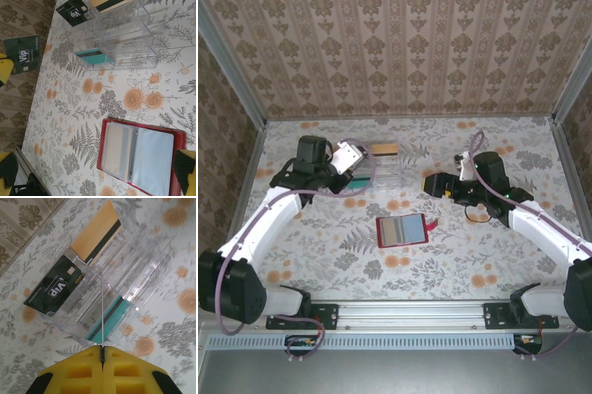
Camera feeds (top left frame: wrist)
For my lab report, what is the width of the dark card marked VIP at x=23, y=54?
2.0 in.
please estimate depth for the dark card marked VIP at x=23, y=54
10.4 in.
